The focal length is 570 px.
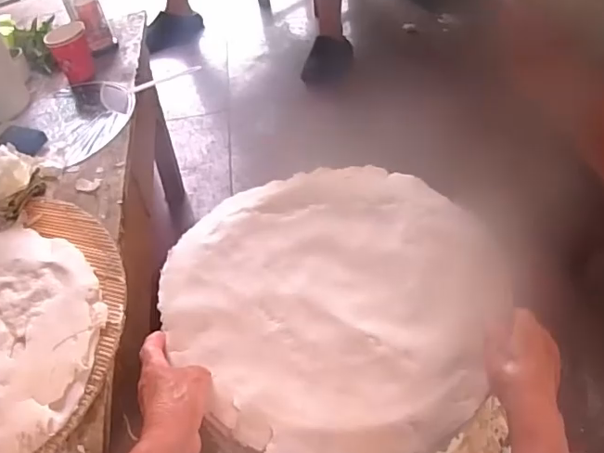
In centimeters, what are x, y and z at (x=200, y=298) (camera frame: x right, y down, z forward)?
(-10.5, 7.4, 57.4)

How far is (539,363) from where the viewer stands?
0.442m

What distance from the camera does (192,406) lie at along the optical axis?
443 mm

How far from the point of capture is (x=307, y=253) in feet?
1.983

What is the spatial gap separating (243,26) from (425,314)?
164.7cm

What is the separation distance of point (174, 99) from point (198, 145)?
0.264 metres

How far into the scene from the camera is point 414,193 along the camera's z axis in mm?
666

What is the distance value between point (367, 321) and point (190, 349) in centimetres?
17.7

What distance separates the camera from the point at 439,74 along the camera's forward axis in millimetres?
1742

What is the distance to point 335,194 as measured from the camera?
2.145ft

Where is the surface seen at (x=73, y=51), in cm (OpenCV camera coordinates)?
(-35.4, -29.6, 83.7)

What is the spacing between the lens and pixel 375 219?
2.071 feet

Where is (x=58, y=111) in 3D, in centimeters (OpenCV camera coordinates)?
(-36.8, -19.1, 81.5)

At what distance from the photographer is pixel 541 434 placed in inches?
15.32

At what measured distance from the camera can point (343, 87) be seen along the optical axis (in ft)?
5.431
